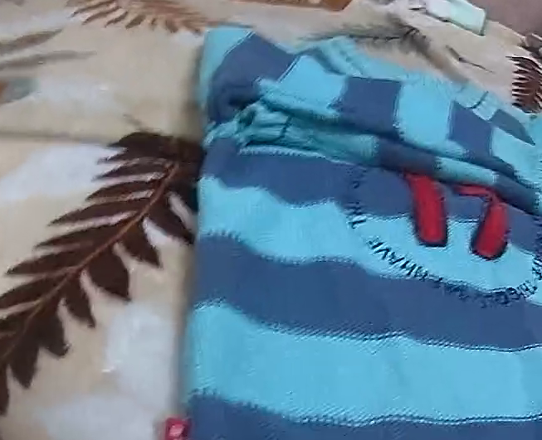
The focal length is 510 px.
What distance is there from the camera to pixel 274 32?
1.381 ft

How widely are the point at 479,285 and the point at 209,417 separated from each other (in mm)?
149

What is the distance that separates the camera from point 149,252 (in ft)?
0.674

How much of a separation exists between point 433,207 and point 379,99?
0.106 metres

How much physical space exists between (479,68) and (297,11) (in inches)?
7.65

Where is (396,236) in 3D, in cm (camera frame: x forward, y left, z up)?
(23.7, -5.9, -0.6)

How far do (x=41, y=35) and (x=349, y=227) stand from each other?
0.279 m

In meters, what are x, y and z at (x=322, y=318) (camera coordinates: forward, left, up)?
(0.190, -0.020, -0.037)

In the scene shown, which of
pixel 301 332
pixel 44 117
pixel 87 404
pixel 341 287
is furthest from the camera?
pixel 44 117

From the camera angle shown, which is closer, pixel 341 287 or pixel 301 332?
pixel 301 332

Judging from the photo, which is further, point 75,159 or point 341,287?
point 75,159

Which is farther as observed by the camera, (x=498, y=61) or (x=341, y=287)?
(x=498, y=61)

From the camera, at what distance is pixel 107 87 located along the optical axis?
297mm

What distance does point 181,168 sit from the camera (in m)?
0.250

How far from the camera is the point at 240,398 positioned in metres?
0.153

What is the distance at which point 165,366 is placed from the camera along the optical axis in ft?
0.554

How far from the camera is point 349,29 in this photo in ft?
1.548

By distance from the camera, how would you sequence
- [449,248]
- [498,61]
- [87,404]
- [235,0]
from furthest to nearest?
[498,61] → [235,0] → [449,248] → [87,404]

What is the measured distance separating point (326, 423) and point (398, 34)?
0.429m

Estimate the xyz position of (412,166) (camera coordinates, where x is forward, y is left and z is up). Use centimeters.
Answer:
(26.7, -7.5, 3.1)

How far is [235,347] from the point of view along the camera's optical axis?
0.549 feet

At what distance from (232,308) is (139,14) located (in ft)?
1.048

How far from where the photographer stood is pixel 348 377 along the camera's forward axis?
17.3 cm
